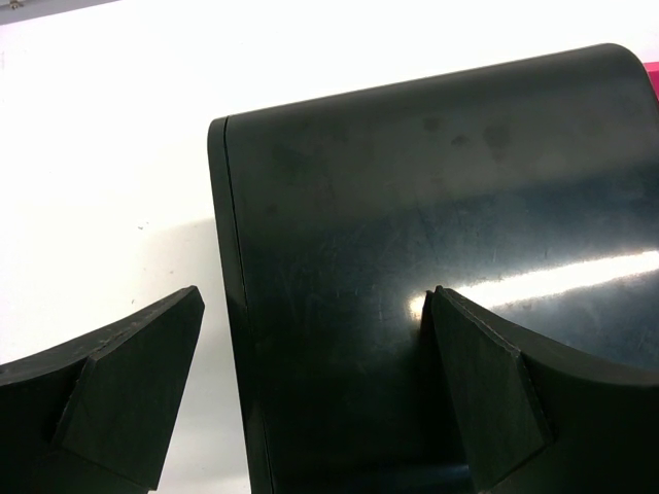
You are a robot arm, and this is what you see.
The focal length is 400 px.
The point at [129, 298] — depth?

Its depth is about 14 in.

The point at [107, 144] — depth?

Its depth is about 15 in.

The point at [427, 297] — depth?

Its depth is about 6 in.

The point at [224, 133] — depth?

Its depth is about 7 in.

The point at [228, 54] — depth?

Its depth is about 15 in.

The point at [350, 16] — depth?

Its depth is about 15 in.

